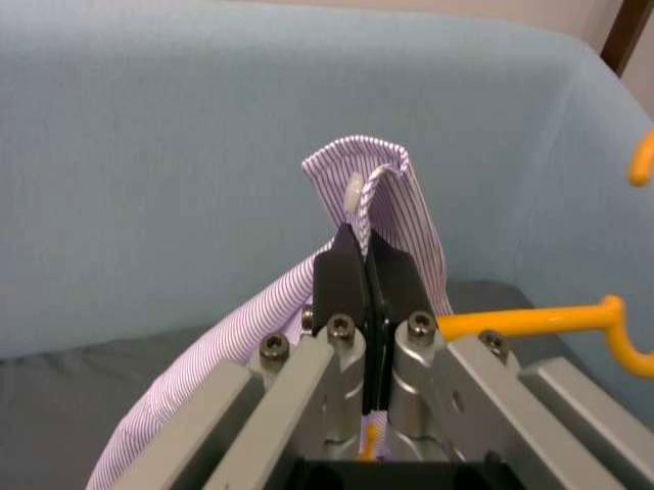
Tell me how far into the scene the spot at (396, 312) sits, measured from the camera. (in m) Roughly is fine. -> 0.10 metres
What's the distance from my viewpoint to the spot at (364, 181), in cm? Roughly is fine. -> 14 centimetres
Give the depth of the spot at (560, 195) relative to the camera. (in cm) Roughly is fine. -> 58 centimetres
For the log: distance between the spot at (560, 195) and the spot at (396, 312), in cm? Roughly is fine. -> 62 centimetres
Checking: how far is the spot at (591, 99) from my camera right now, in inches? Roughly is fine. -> 21 inches
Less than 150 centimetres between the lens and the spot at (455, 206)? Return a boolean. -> true
